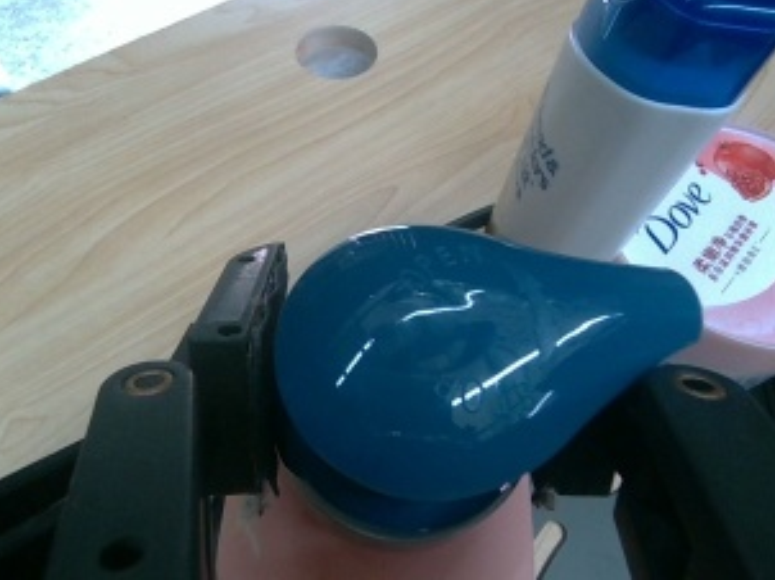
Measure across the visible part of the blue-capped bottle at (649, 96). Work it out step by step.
Actual size ≈ 3.7 cm
Opposite edges: (569, 35), (706, 139)
Size in the image = sqrt((706 - 569)^2 + (139 - 35)^2) = 172 px
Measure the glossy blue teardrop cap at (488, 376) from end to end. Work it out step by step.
Actual size ≈ 4.5 cm
Opposite edges: (278, 335), (606, 400)
Size in the image = sqrt((606 - 278)^2 + (400 - 335)^2) = 334 px
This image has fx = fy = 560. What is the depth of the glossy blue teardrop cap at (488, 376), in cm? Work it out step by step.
Depth = focal length * actual size / size in the image = 560 * 4.5 / 334 = 7.5 cm
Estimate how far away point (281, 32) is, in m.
0.351
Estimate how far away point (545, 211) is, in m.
0.150
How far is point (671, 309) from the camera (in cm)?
7.4
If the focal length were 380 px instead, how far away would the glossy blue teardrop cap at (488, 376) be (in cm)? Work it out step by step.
Depth = focal length * actual size / size in the image = 380 * 4.5 / 334 = 5.1 cm
